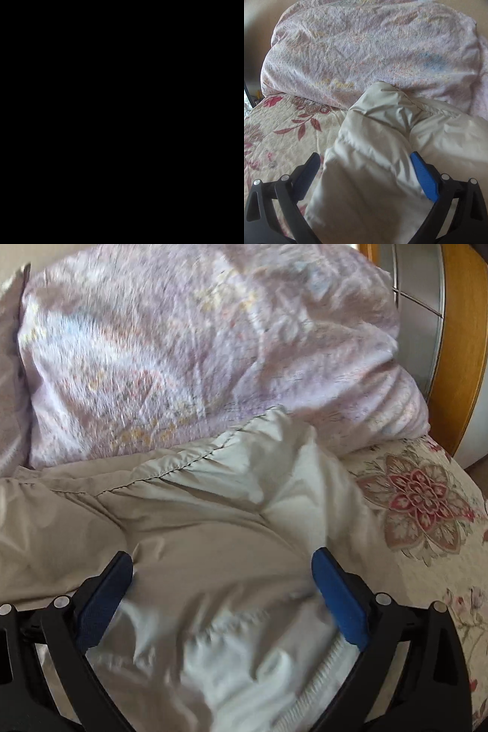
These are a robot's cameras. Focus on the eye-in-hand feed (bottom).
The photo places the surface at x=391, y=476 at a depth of 23.0 cm.
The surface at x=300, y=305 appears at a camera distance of 15.9 cm.
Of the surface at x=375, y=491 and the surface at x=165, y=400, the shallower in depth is the surface at x=165, y=400.
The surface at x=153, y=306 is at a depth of 13.6 cm.
